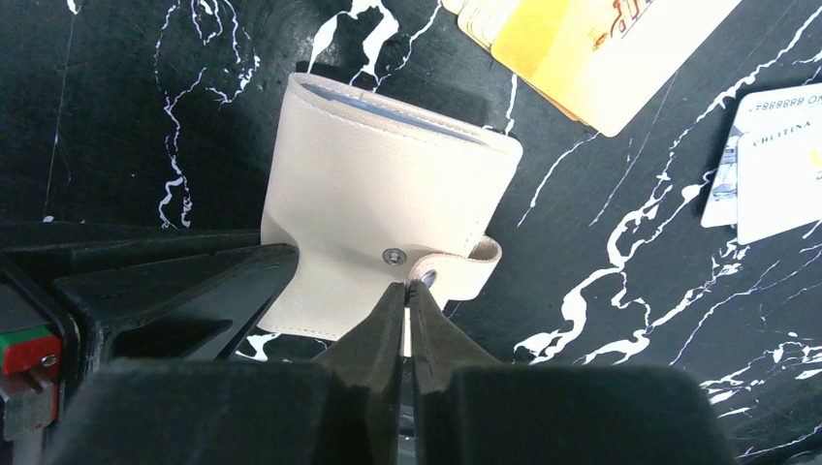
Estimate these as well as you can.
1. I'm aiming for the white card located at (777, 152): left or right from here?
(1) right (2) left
1
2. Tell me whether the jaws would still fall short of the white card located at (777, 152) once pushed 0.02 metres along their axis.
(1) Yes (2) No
1
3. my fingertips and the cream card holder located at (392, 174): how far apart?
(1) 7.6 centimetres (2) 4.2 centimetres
2
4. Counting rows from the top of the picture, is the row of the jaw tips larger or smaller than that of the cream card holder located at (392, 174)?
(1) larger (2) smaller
1
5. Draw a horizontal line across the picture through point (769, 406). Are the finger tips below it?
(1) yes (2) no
2
